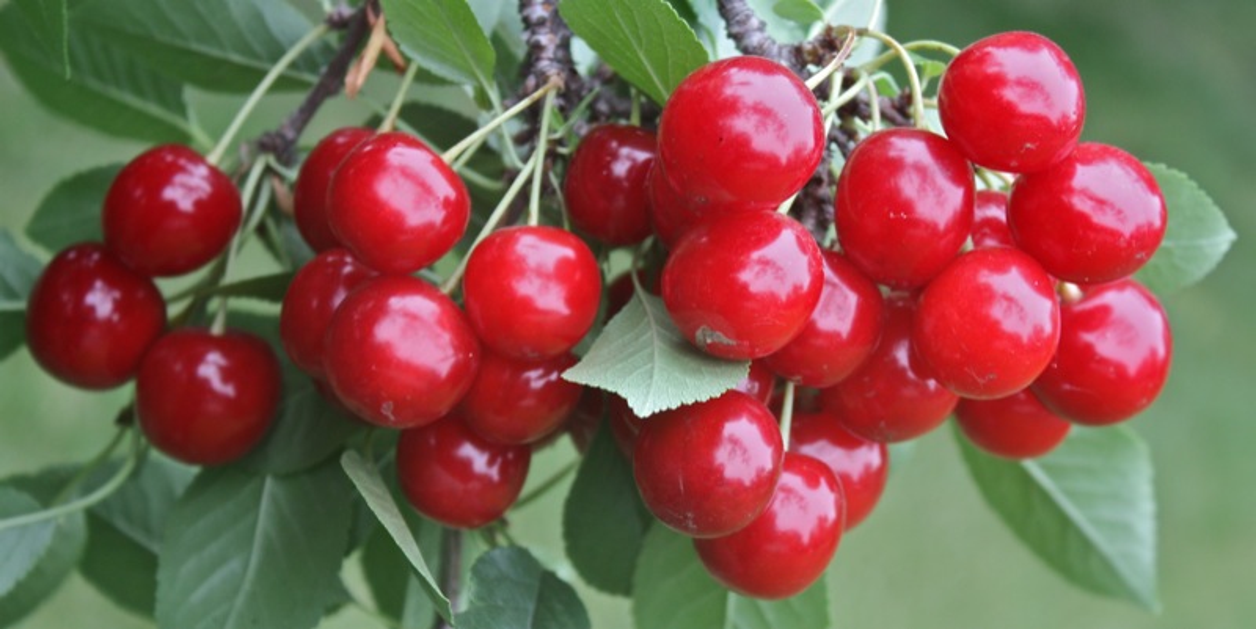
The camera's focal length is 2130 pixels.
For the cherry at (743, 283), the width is 0.7 in.
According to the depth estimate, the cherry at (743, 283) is 9.7 in from the camera.
